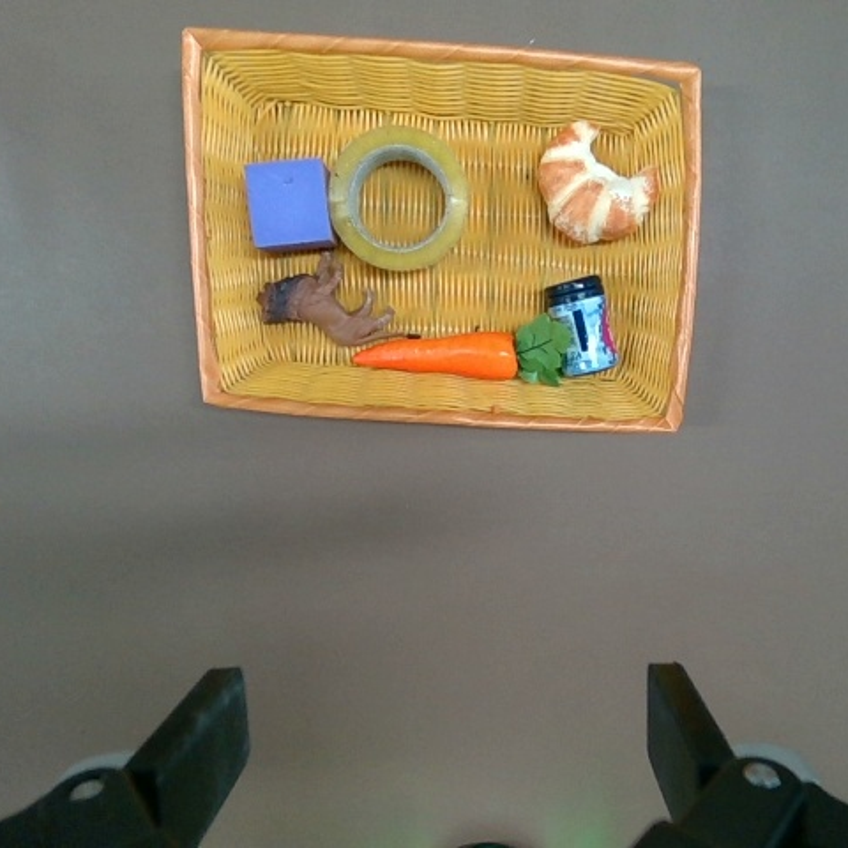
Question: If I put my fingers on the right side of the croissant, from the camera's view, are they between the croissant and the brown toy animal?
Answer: no

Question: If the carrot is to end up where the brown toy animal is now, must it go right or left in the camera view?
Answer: left

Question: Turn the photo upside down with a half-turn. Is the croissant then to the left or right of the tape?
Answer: left

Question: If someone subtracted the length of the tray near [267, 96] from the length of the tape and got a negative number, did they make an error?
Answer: no

